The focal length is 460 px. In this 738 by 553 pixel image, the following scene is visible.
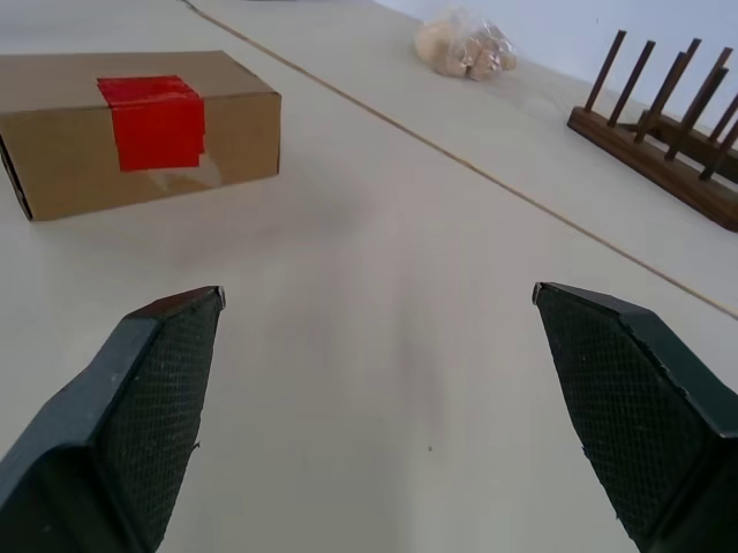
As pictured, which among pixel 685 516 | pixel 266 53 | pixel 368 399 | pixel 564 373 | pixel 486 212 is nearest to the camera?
pixel 685 516

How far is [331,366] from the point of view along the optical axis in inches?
6.60

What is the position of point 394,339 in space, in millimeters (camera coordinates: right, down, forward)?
(13, 26, 182)

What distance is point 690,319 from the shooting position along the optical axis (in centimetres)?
22.8

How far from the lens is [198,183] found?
0.768ft

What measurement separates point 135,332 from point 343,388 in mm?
101

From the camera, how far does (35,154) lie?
0.19m

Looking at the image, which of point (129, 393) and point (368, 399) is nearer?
point (129, 393)

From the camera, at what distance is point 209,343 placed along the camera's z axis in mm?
94

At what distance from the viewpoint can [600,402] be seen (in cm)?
7.8

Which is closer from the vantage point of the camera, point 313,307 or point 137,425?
point 137,425

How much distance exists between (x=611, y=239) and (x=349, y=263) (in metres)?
0.17

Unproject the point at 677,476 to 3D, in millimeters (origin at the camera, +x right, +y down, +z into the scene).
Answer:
(43, 27, 61)

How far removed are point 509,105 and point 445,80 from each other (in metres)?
0.07

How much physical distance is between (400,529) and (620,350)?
0.09 metres

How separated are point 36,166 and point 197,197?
2.85 inches

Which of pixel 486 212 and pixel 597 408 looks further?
pixel 486 212

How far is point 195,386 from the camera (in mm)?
85

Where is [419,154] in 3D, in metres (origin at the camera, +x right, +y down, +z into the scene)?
(0.040, -0.085, 0.319)

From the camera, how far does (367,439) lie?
0.15 meters

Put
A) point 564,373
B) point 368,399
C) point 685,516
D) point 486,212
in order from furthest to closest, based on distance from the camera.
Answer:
1. point 486,212
2. point 368,399
3. point 564,373
4. point 685,516

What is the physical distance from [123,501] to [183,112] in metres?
0.19

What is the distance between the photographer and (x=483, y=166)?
0.32 m
